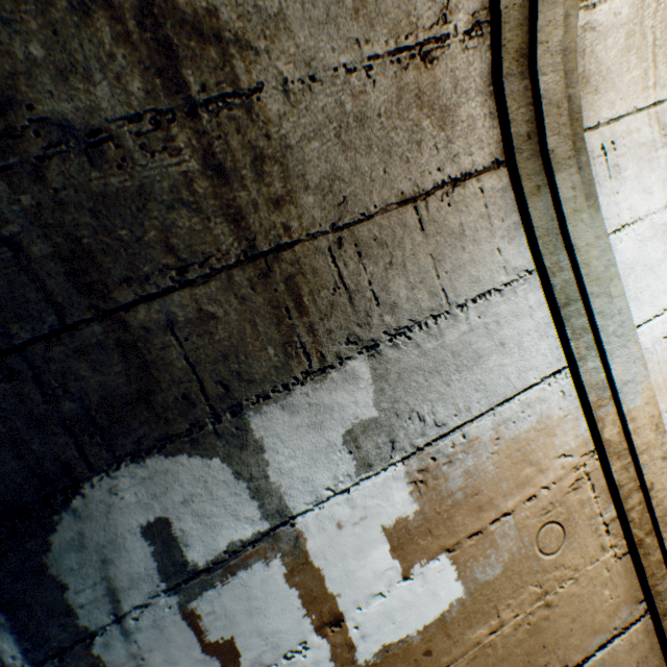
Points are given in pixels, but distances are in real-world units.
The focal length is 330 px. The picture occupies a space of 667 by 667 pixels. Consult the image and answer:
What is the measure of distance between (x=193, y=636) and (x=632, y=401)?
1439 millimetres

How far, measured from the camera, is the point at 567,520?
1.11 m

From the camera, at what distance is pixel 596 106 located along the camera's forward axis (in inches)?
40.7

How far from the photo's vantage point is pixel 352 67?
2.55 ft

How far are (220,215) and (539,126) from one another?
0.91 metres

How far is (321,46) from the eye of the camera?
74 centimetres

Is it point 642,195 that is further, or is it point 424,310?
point 642,195

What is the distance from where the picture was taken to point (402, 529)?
97 cm

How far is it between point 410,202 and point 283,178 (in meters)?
0.35

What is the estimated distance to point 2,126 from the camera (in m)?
0.61

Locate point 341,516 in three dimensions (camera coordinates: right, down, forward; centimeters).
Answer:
(2, 51, 92)

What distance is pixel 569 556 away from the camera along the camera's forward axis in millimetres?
1114

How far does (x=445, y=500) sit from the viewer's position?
39.2 inches

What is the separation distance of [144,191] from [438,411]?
3.06ft

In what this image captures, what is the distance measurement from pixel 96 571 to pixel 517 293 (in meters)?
1.34

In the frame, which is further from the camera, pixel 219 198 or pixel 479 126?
pixel 479 126

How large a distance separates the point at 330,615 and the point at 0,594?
78 centimetres

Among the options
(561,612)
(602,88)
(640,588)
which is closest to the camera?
(602,88)

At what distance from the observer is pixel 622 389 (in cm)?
106

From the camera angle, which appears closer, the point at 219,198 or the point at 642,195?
the point at 219,198

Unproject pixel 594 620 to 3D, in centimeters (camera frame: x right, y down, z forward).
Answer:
(90, 99, 115)

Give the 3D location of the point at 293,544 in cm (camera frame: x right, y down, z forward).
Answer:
(-11, 57, 89)

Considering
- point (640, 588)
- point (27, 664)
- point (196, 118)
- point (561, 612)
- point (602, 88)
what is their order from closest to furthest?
1. point (196, 118)
2. point (27, 664)
3. point (602, 88)
4. point (561, 612)
5. point (640, 588)
